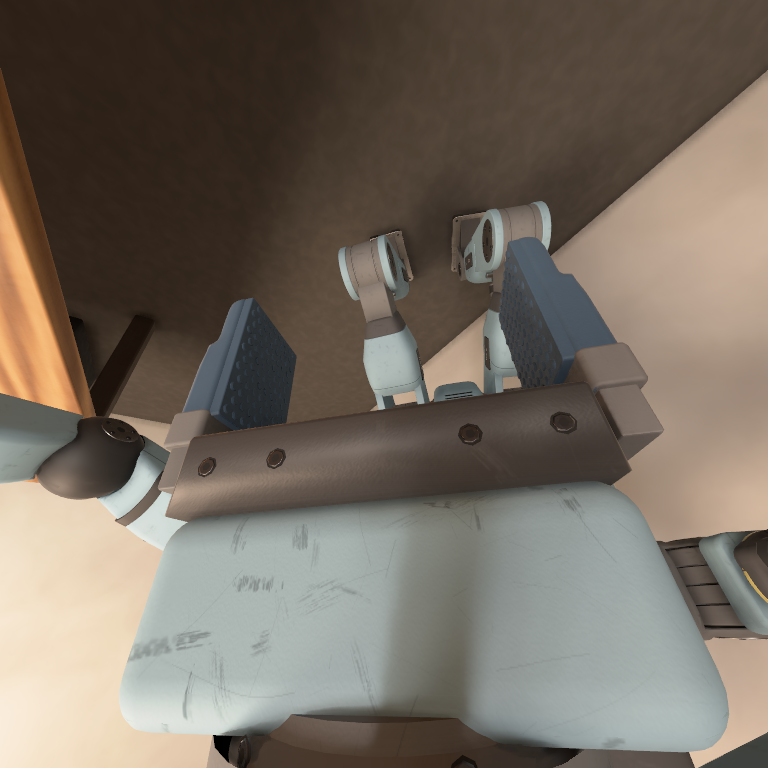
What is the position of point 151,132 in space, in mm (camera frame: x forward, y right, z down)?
(879, -666, -720)

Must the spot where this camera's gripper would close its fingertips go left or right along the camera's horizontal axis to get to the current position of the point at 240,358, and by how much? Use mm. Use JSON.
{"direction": "left", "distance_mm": 49}

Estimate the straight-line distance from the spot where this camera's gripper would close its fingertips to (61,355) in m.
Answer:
0.70

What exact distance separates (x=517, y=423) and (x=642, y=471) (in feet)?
3.33

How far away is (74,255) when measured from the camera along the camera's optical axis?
118.0 centimetres

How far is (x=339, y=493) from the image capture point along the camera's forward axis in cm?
6.2

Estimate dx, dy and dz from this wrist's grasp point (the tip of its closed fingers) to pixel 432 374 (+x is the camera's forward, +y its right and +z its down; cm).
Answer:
(159.8, 27.3, -2.2)

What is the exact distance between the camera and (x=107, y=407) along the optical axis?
1193 mm

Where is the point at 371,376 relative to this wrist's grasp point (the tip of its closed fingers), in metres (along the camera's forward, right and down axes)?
(0.651, -0.031, 0.012)

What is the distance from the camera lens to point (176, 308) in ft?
4.63

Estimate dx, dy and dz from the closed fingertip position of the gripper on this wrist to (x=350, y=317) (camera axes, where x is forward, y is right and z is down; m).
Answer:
(1.367, -0.163, -0.293)

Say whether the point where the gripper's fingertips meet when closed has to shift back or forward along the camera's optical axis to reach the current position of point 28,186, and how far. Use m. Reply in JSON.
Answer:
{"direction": "forward", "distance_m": 0.222}

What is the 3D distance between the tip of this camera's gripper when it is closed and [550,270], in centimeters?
6.2

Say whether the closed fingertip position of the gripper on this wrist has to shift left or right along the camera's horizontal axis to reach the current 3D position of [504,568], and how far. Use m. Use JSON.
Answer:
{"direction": "right", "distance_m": 0.019}

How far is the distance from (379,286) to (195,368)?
1.52m

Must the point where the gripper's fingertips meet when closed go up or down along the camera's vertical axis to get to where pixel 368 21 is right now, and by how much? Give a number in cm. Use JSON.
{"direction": "up", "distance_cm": 82.1}

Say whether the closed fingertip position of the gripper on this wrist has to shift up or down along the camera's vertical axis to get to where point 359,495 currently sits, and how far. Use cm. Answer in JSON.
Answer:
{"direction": "down", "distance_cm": 5.3}

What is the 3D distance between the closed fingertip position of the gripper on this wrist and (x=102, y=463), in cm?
42.6

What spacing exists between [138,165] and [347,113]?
0.66m

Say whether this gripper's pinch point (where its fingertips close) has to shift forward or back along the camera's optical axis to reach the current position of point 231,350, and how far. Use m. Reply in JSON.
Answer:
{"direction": "back", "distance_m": 0.023}
